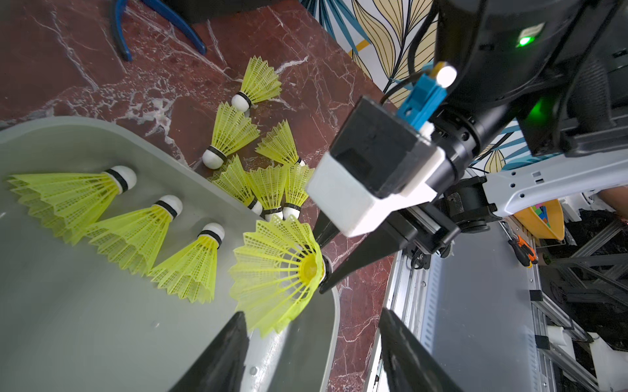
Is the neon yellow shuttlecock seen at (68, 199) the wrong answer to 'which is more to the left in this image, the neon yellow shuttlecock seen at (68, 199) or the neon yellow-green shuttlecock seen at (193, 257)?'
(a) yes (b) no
b
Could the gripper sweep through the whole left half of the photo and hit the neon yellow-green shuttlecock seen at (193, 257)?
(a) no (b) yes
b
